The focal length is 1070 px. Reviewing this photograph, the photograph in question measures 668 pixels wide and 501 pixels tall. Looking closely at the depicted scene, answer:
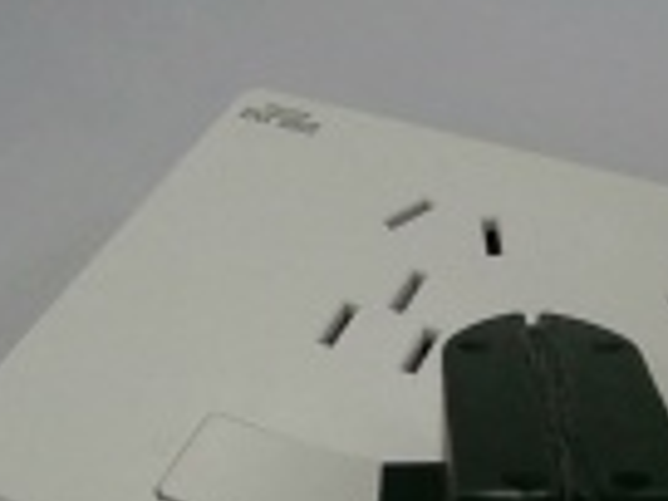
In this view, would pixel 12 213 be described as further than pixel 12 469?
Yes

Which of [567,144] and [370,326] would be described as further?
[567,144]

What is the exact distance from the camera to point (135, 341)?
153 millimetres

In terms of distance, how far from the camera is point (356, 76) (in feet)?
0.75

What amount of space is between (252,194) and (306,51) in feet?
0.25

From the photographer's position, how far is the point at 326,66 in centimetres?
23.3

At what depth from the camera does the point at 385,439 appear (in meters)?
0.13

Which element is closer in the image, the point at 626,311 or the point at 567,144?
the point at 626,311

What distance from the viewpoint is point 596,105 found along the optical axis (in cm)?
21.1

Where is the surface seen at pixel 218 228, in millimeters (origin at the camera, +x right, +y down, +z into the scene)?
(-17, -3, 166)

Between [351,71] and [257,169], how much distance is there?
0.206 feet

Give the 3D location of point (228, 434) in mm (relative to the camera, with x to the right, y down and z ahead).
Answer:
(-13, 24, 138)

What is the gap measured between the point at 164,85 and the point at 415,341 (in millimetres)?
114

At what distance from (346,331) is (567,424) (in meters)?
0.07

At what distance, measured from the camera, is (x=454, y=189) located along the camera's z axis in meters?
0.16

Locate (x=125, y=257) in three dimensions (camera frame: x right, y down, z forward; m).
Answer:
(-0.031, 0.001, 0.166)

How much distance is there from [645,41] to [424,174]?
82 millimetres

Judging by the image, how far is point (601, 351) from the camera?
0.10 metres

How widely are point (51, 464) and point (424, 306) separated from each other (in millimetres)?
53

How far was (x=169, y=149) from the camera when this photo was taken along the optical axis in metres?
0.22

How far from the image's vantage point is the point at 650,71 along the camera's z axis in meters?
0.22
